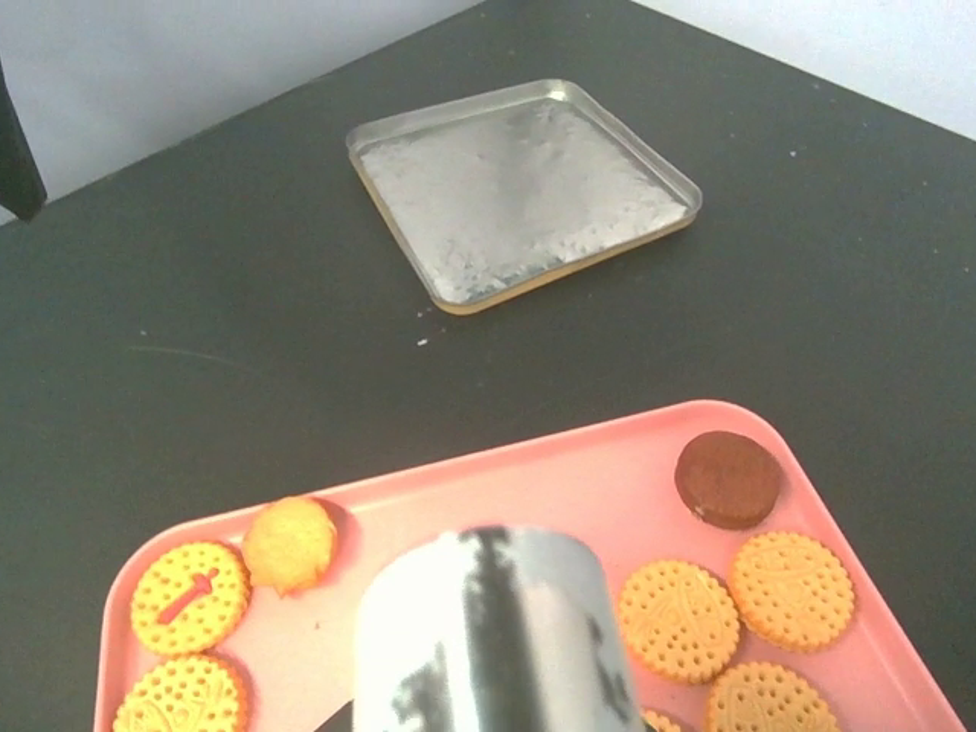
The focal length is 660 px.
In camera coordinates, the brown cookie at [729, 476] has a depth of 0.289 m.
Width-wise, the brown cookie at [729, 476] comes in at 0.043 m.
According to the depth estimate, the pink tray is 0.309 m from the camera.
